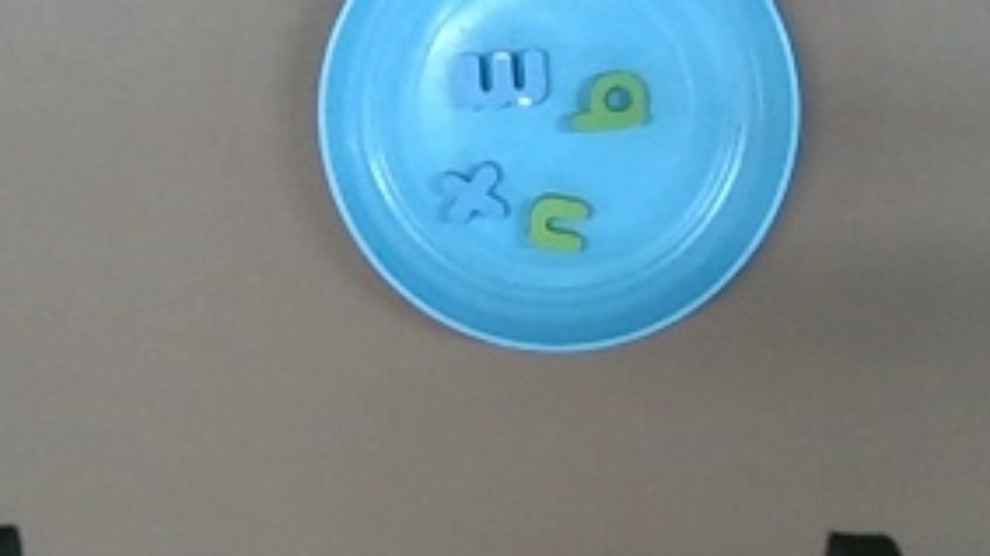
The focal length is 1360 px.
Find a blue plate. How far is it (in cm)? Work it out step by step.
Pixel: (561, 82)
Edge pixels: (320, 111), (799, 111)
Apparent size = 799 - 320 = 479 px
Real size ≈ 20.0 cm
Depth = focal length * real size / apparent size = 1360 * 20.0 / 479 = 56.8 cm
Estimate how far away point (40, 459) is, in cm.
59.7
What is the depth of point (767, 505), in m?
0.61
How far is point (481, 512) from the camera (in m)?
0.60
